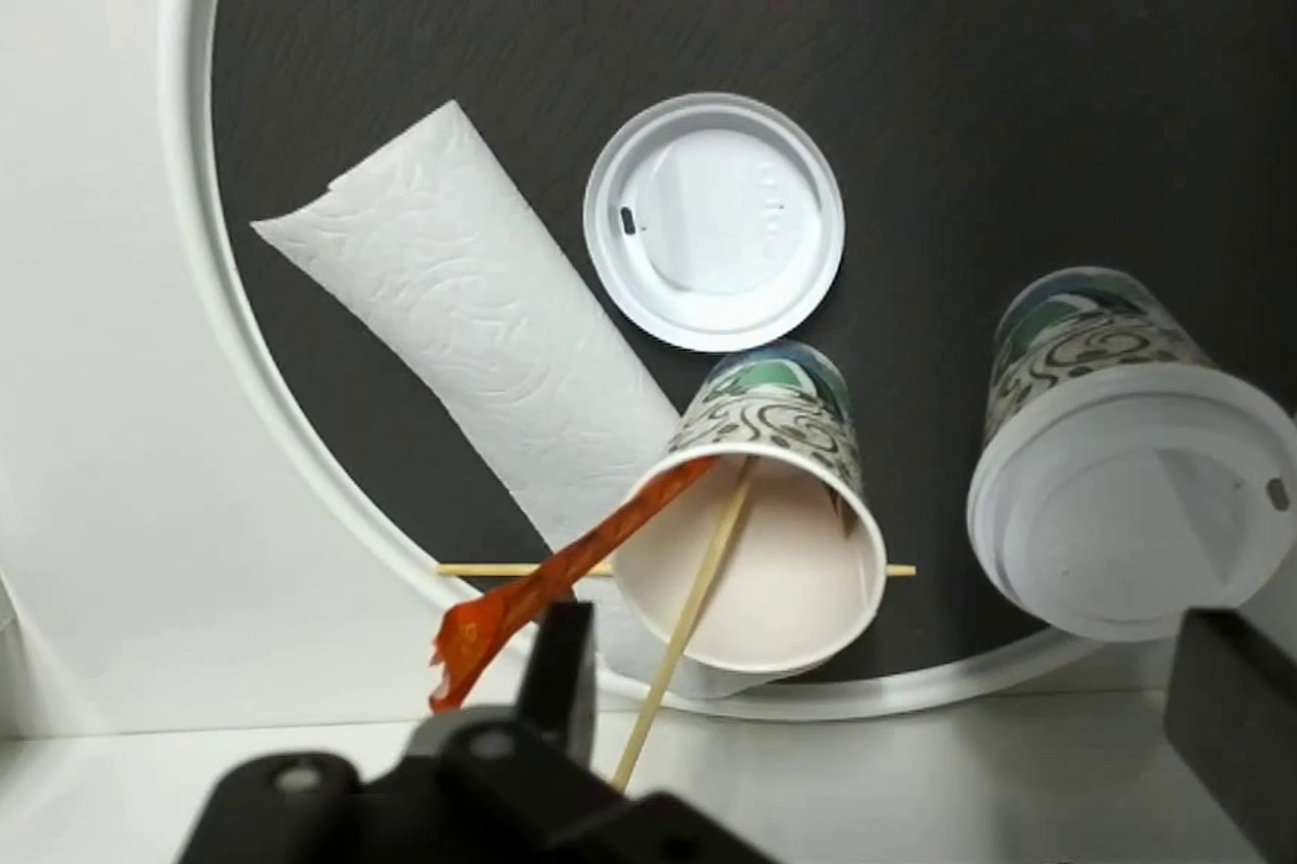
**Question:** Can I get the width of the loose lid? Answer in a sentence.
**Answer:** A grasp on the loose lid requires a jaw opening of about 9.2 cm.

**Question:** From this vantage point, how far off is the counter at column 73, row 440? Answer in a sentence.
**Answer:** The depth at the counter is 50.6 cm.

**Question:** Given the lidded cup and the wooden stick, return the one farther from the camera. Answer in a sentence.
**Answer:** Out of the lidded cup and the wooden stick, the one further from the camera is the wooden stick.

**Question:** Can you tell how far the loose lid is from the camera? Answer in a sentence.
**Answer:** The loose lid lies at roughly 38.8 cm from the camera.

